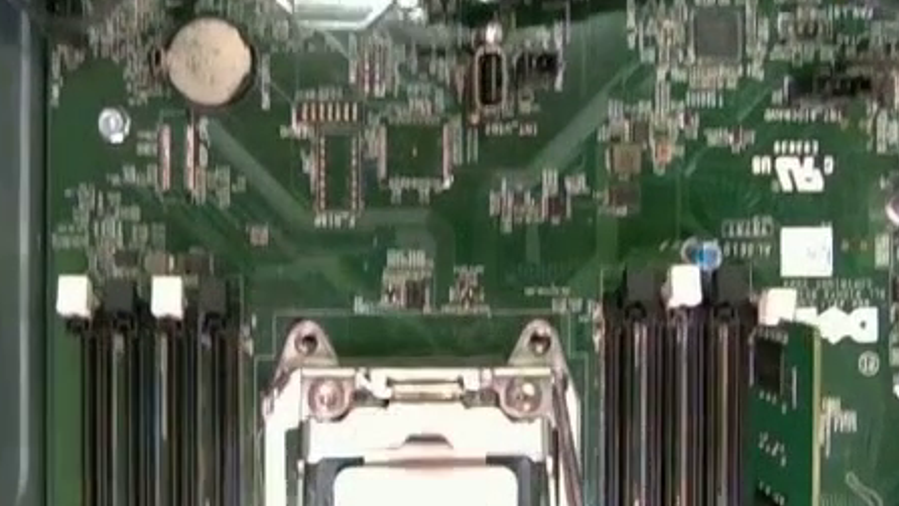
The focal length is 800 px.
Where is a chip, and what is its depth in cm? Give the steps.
Location: (718, 25)
Opposite edges: (717, 7), (717, 59)
Apparent size = 59 - 7 = 52 px
True size ~ 1.3 cm
Distance from the camera = focal length * true size / apparent size = 800 * 1.3 / 52 = 20.0 cm
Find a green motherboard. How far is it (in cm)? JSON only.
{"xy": [748, 182], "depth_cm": 19.8}
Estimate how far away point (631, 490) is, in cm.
19.4
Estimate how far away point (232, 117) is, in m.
0.195
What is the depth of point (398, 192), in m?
0.196
